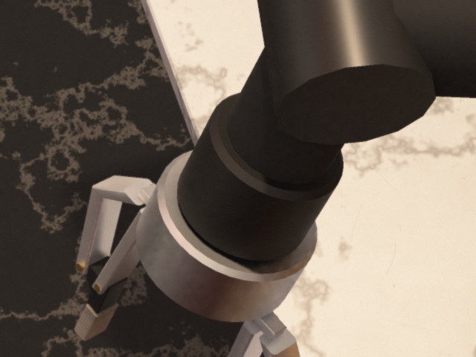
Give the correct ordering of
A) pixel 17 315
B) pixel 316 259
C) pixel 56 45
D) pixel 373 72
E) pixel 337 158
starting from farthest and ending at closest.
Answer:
pixel 56 45 → pixel 17 315 → pixel 316 259 → pixel 337 158 → pixel 373 72

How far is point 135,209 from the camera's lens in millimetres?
1979

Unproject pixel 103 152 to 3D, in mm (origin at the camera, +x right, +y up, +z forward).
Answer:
(-168, 32, 2012)

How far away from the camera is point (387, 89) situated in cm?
65.2

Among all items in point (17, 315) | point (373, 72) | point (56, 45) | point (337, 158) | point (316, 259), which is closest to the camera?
point (373, 72)

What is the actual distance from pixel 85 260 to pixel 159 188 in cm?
10.7

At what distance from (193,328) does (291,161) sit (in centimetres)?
123.0

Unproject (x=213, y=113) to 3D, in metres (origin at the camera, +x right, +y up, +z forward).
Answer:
(-0.011, 0.029, 0.724)

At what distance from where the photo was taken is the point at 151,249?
75.2 cm

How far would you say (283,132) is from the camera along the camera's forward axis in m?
0.69

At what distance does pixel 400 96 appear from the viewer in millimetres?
658

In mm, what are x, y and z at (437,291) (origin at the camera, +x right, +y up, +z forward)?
(143, -80, 1156)

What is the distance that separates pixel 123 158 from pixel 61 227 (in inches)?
4.73

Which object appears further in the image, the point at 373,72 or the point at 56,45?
the point at 56,45

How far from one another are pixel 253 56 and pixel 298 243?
50.7cm

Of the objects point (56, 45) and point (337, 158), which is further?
point (56, 45)

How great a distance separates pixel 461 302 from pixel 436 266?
3.2 cm

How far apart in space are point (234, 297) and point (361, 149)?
18.79 inches

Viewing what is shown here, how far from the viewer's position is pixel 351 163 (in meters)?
1.20

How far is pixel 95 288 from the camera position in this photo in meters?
0.84

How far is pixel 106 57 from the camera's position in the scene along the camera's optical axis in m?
2.07

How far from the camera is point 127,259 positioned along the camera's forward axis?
822 millimetres
